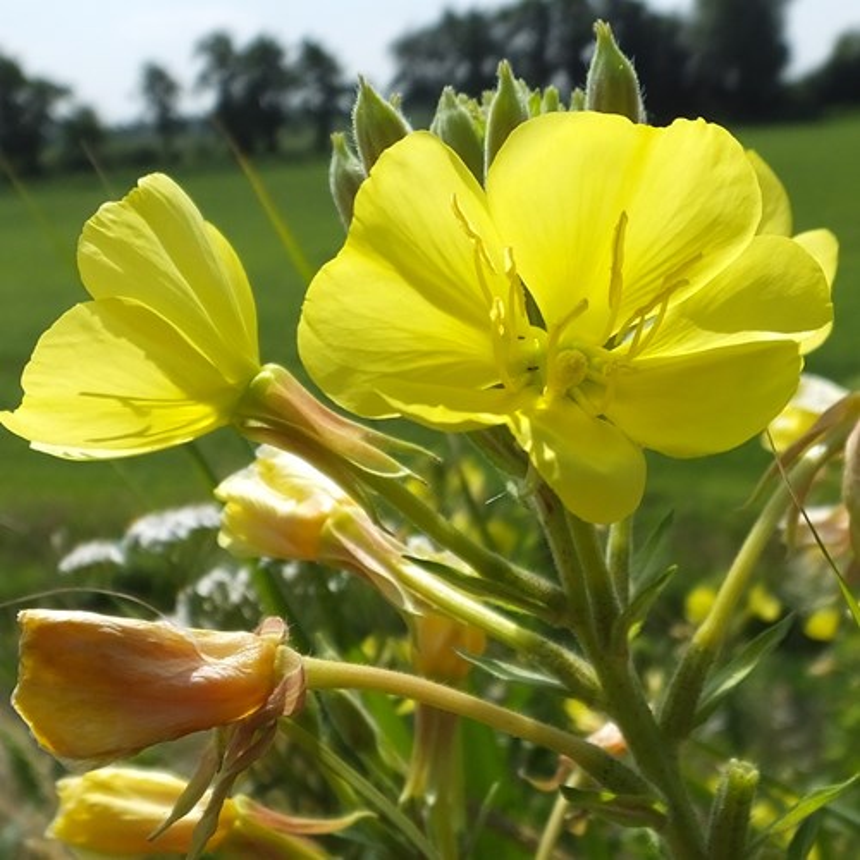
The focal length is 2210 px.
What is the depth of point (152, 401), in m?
0.23
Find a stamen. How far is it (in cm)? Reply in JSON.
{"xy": [497, 303], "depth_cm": 22.1}
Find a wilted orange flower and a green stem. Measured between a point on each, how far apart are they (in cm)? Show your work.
Wilted orange flower: at (136, 681), depth ≈ 21.4 cm
Green stem: at (475, 712), depth ≈ 23.5 cm
Offset in the image plane ≈ 3.4 cm
Depth offset = 23.5 − 21.4 = 2.1 cm
Total distance = √(offset in the image plane² + depth offset²) = √(3.4² + 2.1²) = 4.0 cm
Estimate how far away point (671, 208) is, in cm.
22.3
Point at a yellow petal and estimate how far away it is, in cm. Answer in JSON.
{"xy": [406, 289], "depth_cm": 22.3}
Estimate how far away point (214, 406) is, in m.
0.24
